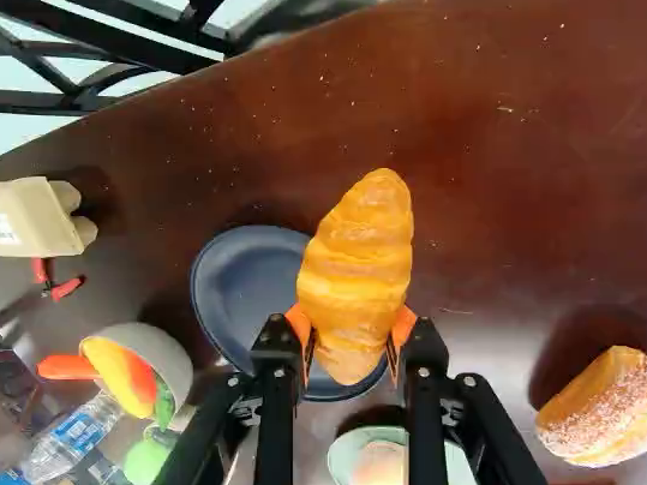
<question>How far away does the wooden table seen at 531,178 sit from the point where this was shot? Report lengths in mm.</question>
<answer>That's 205 millimeters.</answer>
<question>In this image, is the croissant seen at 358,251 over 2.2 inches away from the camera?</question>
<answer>Yes.</answer>
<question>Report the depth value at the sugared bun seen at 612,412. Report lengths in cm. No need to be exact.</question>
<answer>The camera is 20 centimeters from the sugared bun seen at 612,412.</answer>
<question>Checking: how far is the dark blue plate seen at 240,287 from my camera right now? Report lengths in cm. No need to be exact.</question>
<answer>35 centimeters from the camera.</answer>
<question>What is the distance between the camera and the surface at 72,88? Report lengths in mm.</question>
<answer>It's 623 millimeters away.</answer>
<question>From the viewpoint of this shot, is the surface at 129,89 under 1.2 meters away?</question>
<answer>Yes.</answer>
